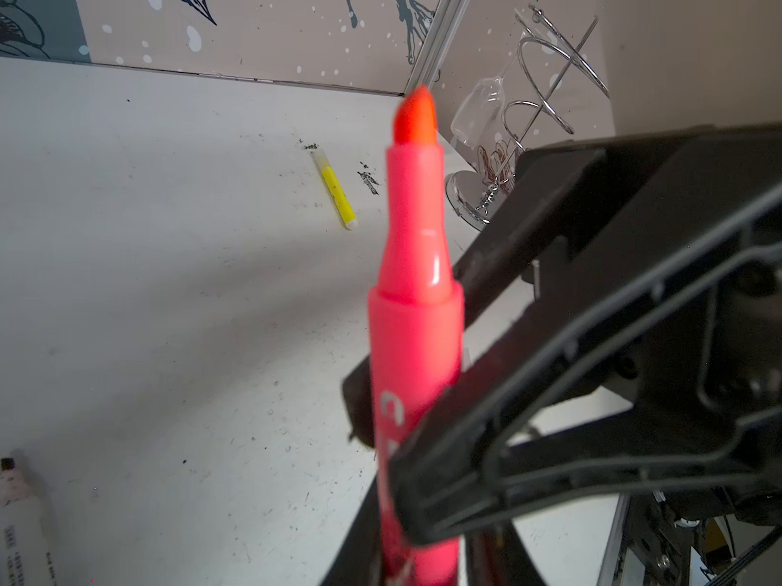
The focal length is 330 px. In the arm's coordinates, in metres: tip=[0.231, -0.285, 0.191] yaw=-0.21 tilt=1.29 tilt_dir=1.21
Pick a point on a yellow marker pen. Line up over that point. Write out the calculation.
Yellow marker pen: at (348, 216)
Where the gripper would land: (300, 562)
Error right in the image: about -0.031 m (measured parallel to the ground, though from here the point appears right of the landing spot)
Error up in the image: about 0.309 m
Image right, in the arm's axes = (cos(yaw), sin(yaw)) = (cos(-0.21), sin(-0.21)) = (0.978, -0.208)
Image up, in the arm's axes = (-sin(yaw), cos(yaw)) = (0.208, 0.978)
Move = error right * image right + error up * image up = -0.031 * (0.978, -0.208) + 0.309 * (0.208, 0.978) = (0.034, 0.309) m
Target = tip + move = (0.231, -0.285) + (0.034, 0.309) = (0.265, 0.024) m
Length of the move = sqrt(0.034^2 + 0.309^2) = 0.311 m
Lined up before moving (within 0.02 m)? 0.311 >= 0.02, so no
